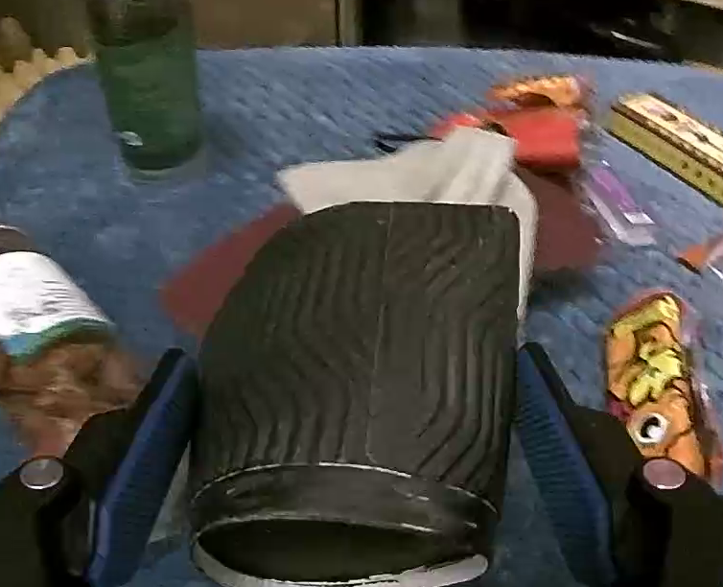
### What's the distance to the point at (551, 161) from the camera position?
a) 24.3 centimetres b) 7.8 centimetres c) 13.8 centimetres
a

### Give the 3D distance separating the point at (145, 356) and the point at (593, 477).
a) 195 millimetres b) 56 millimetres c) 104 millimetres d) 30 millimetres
a

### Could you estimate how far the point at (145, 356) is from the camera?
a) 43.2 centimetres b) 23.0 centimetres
b

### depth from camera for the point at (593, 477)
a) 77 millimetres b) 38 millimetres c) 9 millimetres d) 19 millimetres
a

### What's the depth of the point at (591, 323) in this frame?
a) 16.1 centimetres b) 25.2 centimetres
b

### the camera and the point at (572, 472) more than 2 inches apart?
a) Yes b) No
a

